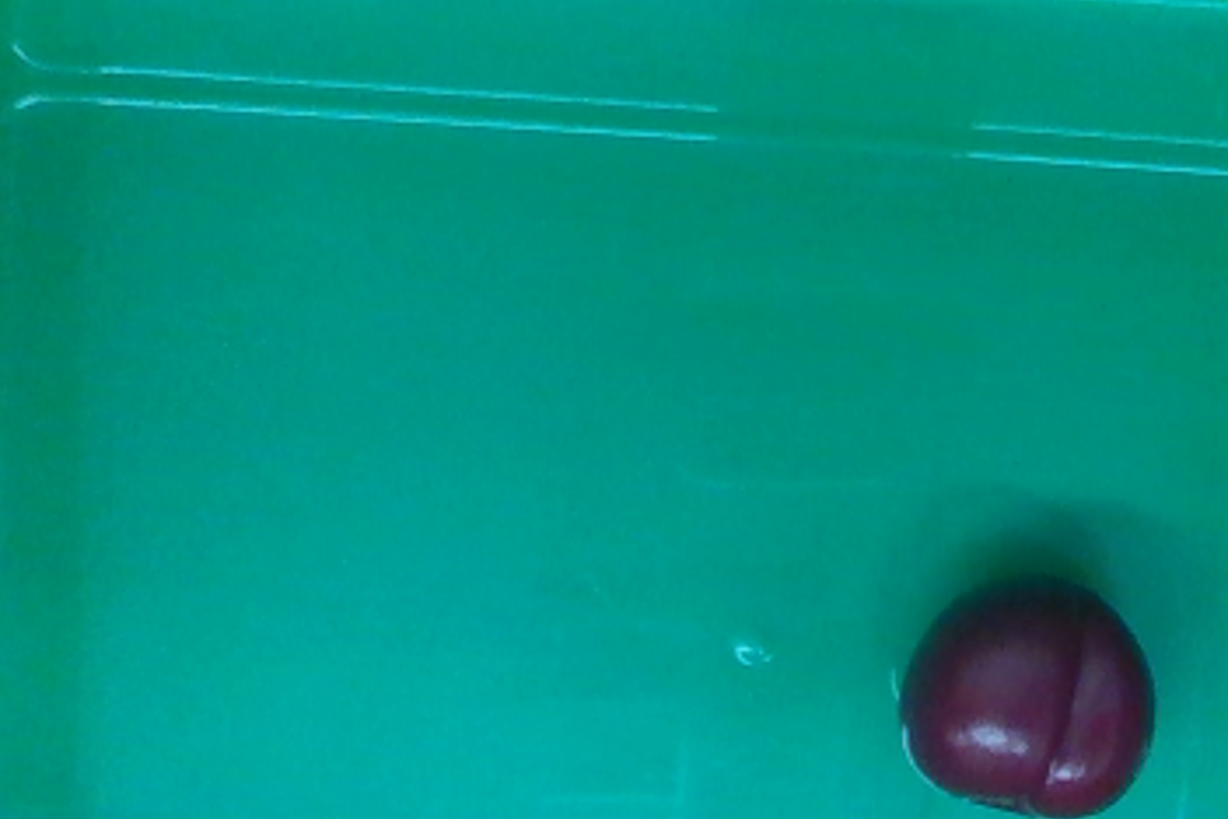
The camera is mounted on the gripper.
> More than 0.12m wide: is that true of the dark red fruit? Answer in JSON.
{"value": false}
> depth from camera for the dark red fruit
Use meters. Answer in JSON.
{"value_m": 0.447}
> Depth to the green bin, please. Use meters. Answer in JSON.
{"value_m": 0.354}
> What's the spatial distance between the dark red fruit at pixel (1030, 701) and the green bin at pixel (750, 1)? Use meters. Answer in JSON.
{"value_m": 0.169}
